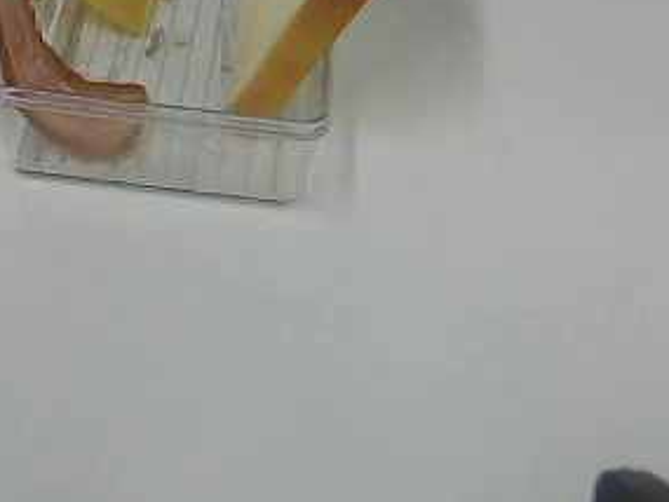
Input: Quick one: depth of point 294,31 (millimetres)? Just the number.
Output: 456
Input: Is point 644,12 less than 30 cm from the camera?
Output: no
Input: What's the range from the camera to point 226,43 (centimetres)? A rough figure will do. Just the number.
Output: 54
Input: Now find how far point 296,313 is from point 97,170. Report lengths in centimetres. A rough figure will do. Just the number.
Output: 10
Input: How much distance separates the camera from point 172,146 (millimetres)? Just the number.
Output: 455
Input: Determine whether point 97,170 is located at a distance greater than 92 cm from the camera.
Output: no
